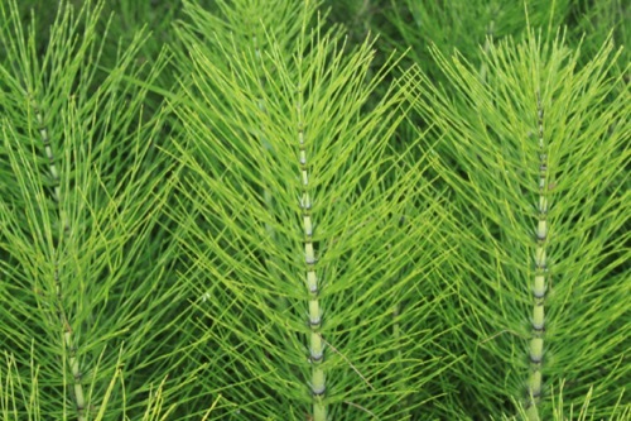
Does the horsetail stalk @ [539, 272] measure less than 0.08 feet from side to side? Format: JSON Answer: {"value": true}
